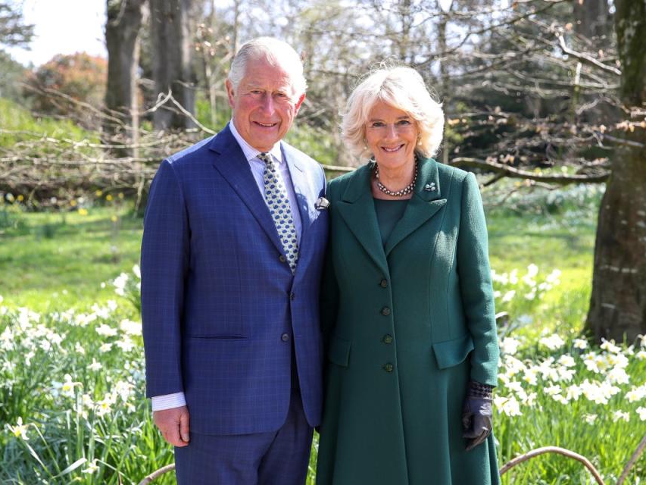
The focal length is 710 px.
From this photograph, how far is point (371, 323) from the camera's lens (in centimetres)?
219

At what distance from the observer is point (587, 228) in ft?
38.6

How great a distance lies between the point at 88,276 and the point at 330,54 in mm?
3910

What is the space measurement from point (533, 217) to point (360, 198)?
11566 millimetres

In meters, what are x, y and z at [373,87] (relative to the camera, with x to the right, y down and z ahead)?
(0.16, -0.49, 2.22)

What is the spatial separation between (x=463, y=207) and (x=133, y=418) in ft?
5.75

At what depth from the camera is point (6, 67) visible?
29049 millimetres

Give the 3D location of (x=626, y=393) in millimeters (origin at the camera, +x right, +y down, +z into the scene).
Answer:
(1405, 699, 3264)

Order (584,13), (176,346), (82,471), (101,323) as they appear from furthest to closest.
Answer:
(584,13)
(101,323)
(82,471)
(176,346)

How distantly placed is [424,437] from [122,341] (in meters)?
2.31

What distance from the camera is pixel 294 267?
2.16 m

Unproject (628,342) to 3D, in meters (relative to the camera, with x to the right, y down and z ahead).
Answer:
(2.04, 0.67, 4.71)

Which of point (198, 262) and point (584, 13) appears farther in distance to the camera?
point (584, 13)

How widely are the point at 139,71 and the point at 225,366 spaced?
77.8 ft

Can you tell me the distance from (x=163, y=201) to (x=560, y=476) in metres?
1.90

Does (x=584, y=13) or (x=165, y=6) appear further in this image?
(x=584, y=13)

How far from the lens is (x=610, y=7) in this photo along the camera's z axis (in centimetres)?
1077

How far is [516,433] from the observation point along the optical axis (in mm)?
3011

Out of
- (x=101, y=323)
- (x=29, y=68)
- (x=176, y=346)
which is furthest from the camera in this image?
(x=29, y=68)

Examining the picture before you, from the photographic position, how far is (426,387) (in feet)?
7.14

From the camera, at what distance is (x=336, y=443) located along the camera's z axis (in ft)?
7.50

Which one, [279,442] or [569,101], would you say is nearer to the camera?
[279,442]

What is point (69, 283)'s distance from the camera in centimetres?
808
